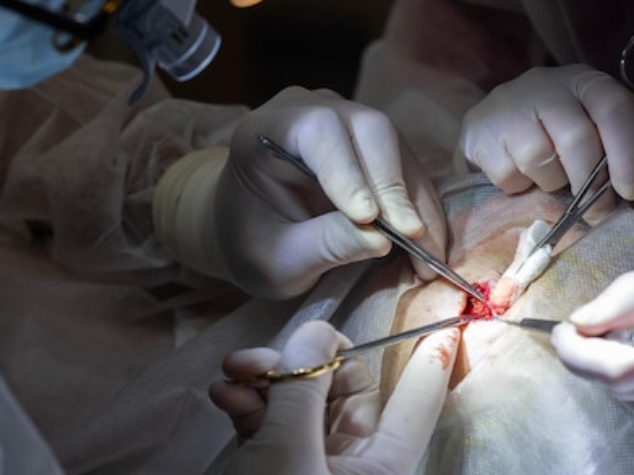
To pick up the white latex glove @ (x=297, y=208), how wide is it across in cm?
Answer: 11.3
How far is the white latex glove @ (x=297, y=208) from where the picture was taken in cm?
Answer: 96.6
